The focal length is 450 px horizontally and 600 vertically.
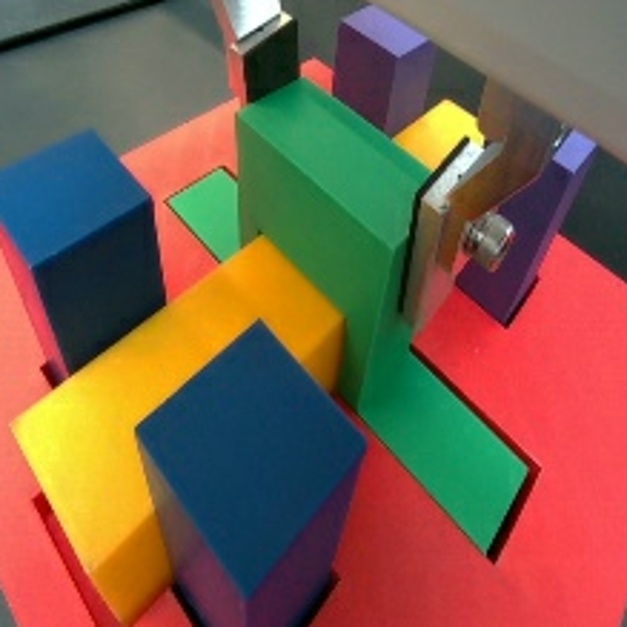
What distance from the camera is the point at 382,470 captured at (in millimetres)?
140

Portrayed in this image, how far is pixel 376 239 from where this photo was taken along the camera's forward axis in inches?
4.31

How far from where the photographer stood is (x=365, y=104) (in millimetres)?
187

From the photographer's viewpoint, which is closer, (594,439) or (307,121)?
(307,121)

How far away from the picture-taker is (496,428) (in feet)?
0.505

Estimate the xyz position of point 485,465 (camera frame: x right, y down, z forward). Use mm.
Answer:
(56, 37, 143)

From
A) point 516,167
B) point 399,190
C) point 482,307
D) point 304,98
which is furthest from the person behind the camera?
point 482,307

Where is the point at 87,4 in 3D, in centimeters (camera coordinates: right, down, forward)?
(-19.0, -19.5, 37.5)

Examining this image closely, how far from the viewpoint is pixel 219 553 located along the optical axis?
0.069 m

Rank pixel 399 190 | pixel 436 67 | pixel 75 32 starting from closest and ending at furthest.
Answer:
1. pixel 399 190
2. pixel 436 67
3. pixel 75 32

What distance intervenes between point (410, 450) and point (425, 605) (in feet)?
0.114

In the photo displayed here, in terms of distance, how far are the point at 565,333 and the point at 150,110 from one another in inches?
11.38

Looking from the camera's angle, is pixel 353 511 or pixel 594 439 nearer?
pixel 353 511

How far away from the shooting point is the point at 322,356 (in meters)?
0.133

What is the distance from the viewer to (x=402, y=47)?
0.172 m

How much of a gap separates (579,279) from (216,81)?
0.921 feet

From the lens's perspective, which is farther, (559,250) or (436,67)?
(436,67)

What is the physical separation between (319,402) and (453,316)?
10.7 cm

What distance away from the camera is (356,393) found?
0.143 metres

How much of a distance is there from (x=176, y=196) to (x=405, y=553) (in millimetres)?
143

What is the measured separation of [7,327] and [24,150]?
17.6 cm

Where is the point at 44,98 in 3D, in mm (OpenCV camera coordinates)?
(-191, -114, 317)

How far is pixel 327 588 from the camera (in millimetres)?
129
